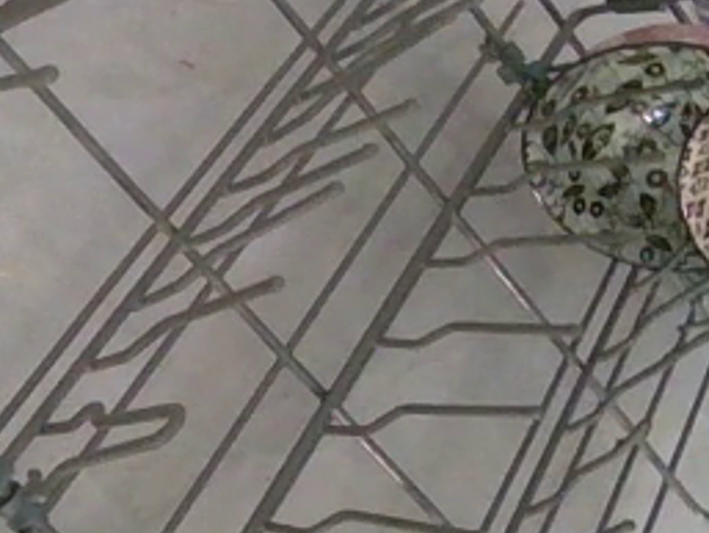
In this image, which is closer: the spot at pixel x=569, y=296 or the spot at pixel x=194, y=128?
spot at pixel x=194, y=128
In this image, which is closer: the spot at pixel x=417, y=310 or the spot at pixel x=103, y=330?
spot at pixel x=103, y=330
In this image, which is closer: the spot at pixel x=191, y=70 or the spot at pixel x=481, y=120?
spot at pixel x=191, y=70
How far does the spot at pixel x=103, y=330 sit from the spot at pixel x=191, y=70? Measure in cm. Digits only.
11.9
What is the direct line distance between the spot at pixel x=244, y=6 and the spot at pixel x=194, y=128? Measure in cm. Digits only.
6.5
So how far away from us is the spot at pixel x=244, y=6 in this picture? Measure in cm. Digits only.
46.3
The spot at pixel x=417, y=310 to the spot at pixel x=569, y=296, how far? Measure in cm. Digits only.
9.0
